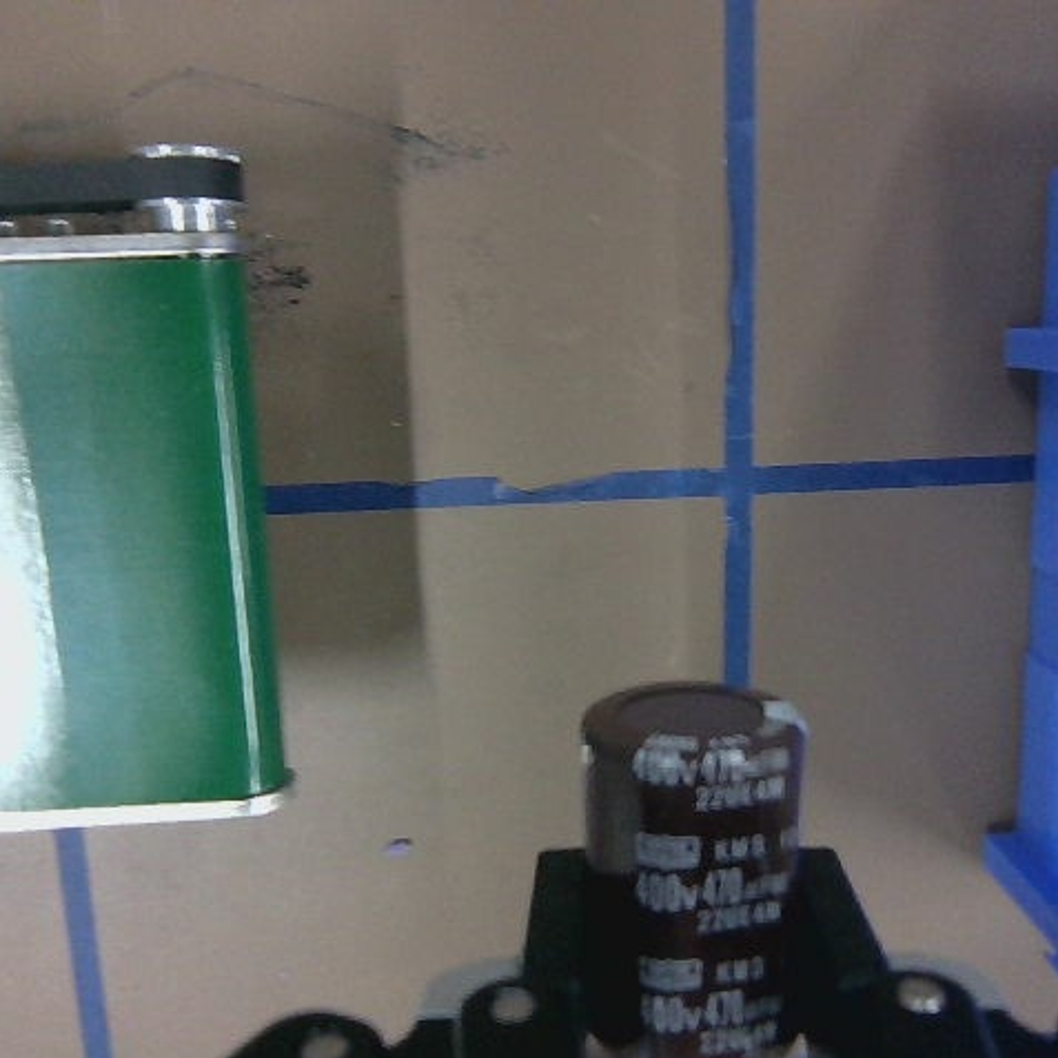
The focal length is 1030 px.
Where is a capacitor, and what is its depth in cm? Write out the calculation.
Pixel: (688, 764)
Edges: (588, 873), (792, 873)
Size in the image = 792 - 588 = 204 px
Actual size: about 2.8 cm
Depth = focal length * actual size / size in the image = 1030 * 2.8 / 204 = 14.1 cm
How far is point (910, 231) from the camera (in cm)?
34.3
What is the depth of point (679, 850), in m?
0.13
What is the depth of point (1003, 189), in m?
0.34
